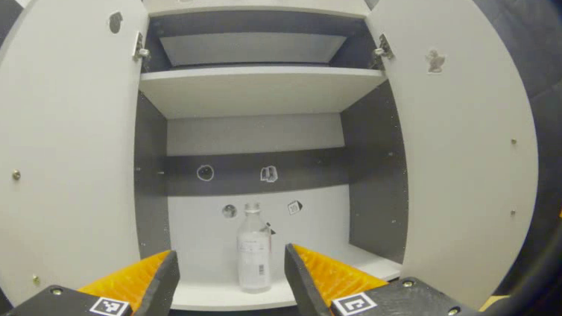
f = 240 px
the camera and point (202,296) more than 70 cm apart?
nope
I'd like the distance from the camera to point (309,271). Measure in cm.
~12.7 cm
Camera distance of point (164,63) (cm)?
~50.1 cm
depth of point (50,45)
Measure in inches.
~4.6 in
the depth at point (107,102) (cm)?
~25.0 cm
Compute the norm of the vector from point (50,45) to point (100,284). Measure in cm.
~23.8 cm
